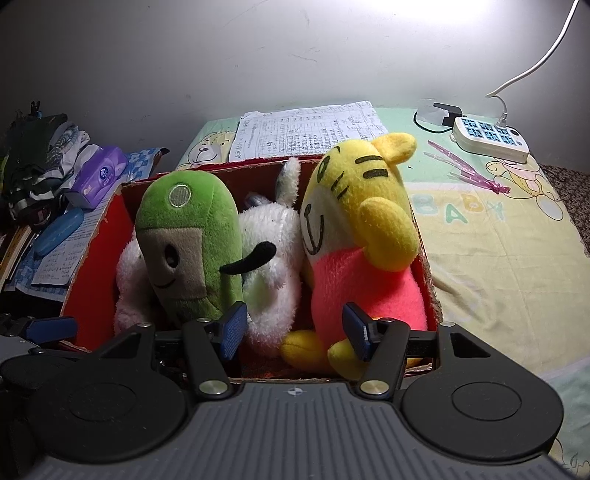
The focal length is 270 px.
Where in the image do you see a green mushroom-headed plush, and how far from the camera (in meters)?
[188, 240], 0.153 meters

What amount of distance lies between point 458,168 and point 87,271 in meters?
0.545

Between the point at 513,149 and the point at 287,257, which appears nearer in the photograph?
the point at 287,257

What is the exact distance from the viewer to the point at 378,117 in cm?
50.9

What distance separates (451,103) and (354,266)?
1.943 feet

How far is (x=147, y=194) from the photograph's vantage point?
6.29 inches

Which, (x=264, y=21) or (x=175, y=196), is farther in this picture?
(x=264, y=21)

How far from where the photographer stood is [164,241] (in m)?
0.152

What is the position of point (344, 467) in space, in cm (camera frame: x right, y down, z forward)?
(0.8, 3.8, 3.4)

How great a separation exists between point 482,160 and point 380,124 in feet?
0.700

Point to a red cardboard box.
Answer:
[92,280]

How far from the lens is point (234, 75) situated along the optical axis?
20.49 inches

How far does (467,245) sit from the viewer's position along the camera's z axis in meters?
0.316

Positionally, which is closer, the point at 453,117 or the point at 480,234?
the point at 480,234

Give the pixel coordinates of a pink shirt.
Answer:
(361, 282)

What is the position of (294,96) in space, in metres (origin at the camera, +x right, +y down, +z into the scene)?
(-0.006, -0.321, 0.560)

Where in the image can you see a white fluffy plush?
[276, 262]

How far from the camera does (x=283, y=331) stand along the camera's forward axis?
18.8cm

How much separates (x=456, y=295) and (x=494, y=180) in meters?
0.263

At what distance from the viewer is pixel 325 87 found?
0.538 metres

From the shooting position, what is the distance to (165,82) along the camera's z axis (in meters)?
0.523

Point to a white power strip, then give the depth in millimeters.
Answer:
(490,138), 413 millimeters
